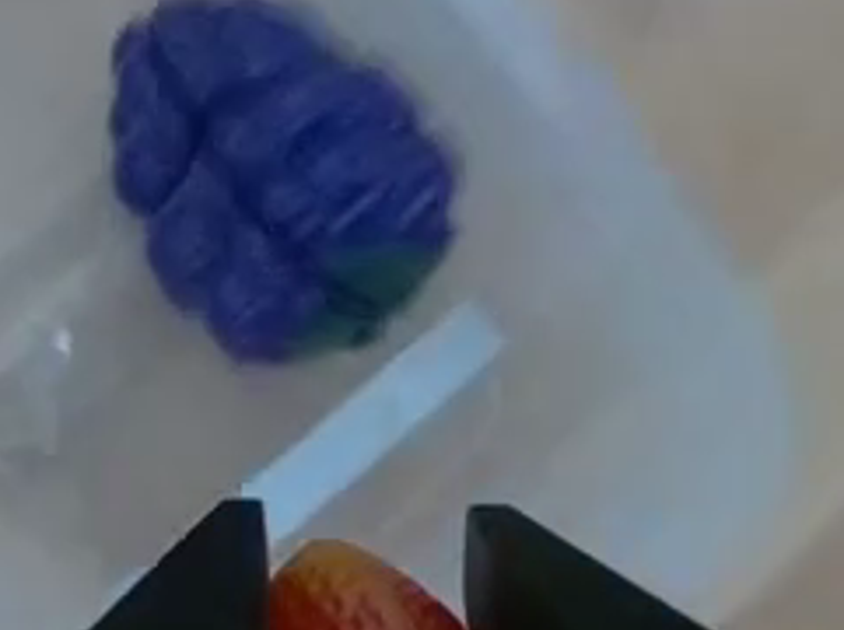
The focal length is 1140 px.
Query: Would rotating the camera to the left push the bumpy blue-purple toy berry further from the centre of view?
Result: no
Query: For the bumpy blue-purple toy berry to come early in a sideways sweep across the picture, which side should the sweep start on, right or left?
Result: left
